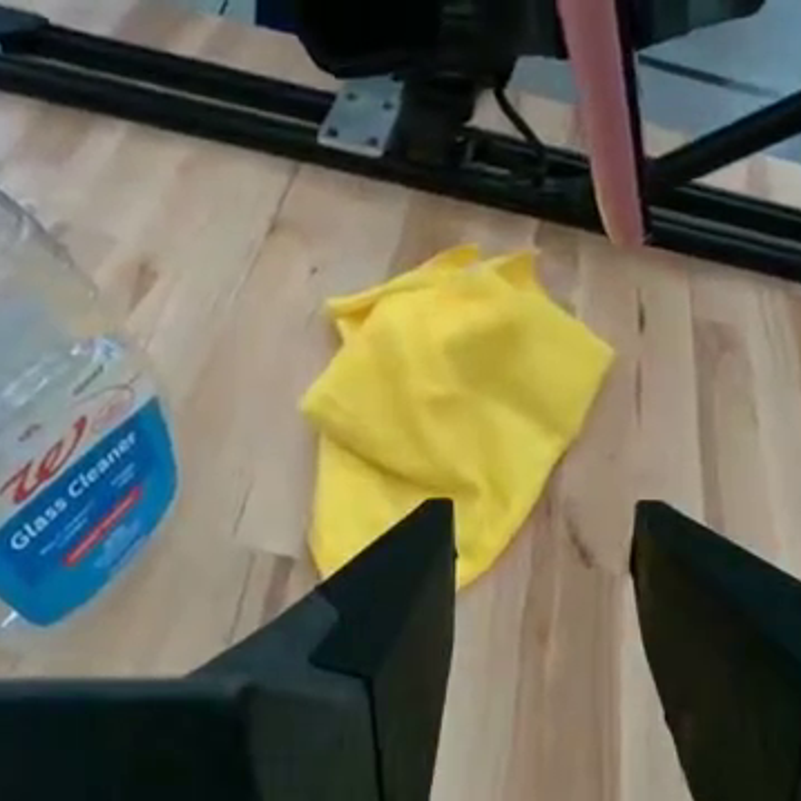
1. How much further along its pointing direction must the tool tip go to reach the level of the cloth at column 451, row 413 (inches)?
Around 10.7 in.
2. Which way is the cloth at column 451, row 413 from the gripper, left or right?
Left.
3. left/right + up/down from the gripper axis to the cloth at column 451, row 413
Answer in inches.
1.1 in to the left; 3.2 in down.
